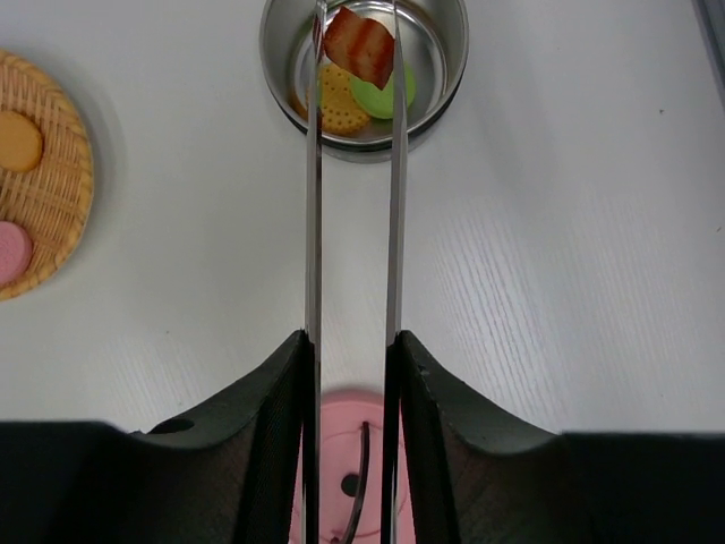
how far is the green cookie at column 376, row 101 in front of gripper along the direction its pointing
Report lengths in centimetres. Roughly 18.5 cm ahead of the tips.
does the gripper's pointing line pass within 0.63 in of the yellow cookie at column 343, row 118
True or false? false
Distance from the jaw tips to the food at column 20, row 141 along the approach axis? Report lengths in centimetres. That'd be 18.6 cm.
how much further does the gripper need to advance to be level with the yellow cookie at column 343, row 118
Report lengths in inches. 7.4 in or so.
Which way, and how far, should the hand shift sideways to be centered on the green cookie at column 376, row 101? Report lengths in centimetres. My estimate is 1.3 cm to the right.
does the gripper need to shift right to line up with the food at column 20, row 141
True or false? false
